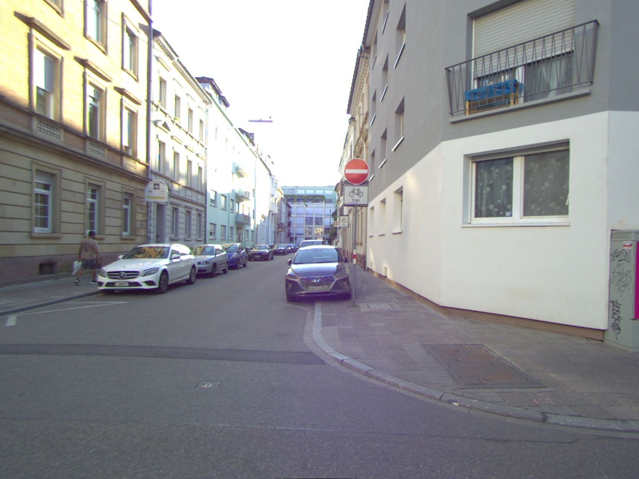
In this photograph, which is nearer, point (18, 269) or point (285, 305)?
point (285, 305)

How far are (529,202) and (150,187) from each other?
60.4 feet

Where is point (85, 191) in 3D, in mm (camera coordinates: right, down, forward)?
(-9625, -1917, 16183)

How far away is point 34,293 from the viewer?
10200 mm

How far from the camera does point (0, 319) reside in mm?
7466

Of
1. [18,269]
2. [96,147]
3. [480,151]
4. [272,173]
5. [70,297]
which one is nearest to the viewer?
[480,151]

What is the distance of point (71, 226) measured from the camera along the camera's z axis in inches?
587

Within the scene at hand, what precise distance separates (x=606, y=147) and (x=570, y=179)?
0.63m

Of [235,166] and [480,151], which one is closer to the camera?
[480,151]

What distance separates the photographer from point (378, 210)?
16448 millimetres

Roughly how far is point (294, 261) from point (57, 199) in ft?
31.5

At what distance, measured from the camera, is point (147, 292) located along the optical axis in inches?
439

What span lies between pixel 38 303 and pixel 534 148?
11.2 meters

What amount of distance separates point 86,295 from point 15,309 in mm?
2264

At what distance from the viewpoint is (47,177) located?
13.8m

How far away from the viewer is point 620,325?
561 cm

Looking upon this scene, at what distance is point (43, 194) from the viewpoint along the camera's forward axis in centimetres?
1380

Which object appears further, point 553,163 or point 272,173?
point 272,173

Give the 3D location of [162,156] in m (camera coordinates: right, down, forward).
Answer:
(-9.25, -4.68, 23.18)

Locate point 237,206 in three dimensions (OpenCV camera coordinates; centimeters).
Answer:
(-936, -361, 4470)

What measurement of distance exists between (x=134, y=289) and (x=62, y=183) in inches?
220

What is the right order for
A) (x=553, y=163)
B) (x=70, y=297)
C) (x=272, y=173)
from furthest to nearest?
(x=272, y=173), (x=70, y=297), (x=553, y=163)

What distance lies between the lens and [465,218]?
7.77 metres
